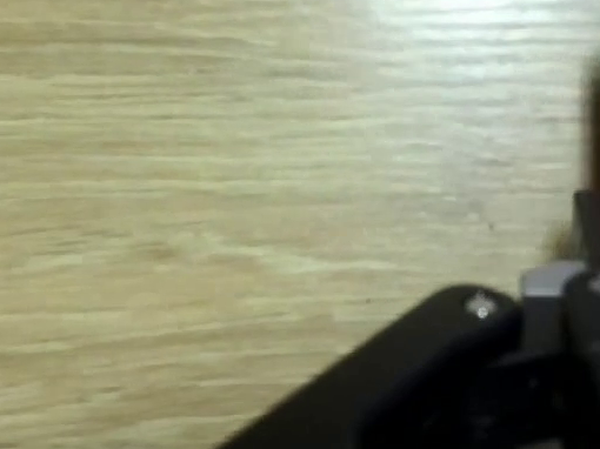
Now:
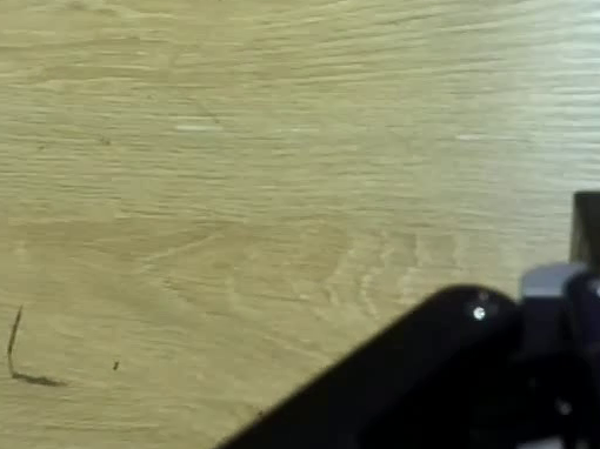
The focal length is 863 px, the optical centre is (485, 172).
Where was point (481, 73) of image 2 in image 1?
out of view
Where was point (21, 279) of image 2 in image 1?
out of view
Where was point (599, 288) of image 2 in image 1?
on the gripper
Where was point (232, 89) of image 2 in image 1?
hidden
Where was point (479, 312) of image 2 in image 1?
on the gripper
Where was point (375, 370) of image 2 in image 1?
on the gripper
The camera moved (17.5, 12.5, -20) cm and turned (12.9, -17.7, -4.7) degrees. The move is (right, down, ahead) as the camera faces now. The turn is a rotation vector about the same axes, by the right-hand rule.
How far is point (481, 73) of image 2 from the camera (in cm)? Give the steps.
In image 1: out of view, so can't triangulate
Depth by eye ~ 34.4 cm
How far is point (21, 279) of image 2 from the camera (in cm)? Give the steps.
In image 1: out of view, so can't triangulate
Depth by eye ~ 37.1 cm
